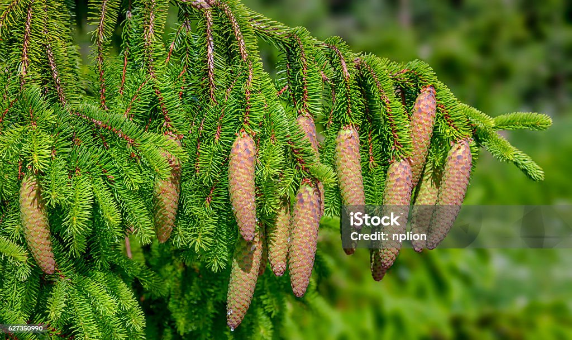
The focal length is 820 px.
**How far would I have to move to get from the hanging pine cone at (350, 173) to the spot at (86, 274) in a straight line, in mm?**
About 298 millimetres.

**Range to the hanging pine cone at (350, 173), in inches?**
32.4 inches.

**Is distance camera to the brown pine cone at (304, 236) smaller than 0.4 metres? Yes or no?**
No

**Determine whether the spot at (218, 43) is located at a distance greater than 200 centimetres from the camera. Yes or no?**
No

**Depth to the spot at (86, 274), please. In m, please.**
Close to 0.867 metres.

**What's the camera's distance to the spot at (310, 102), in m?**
0.857 metres, roughly.

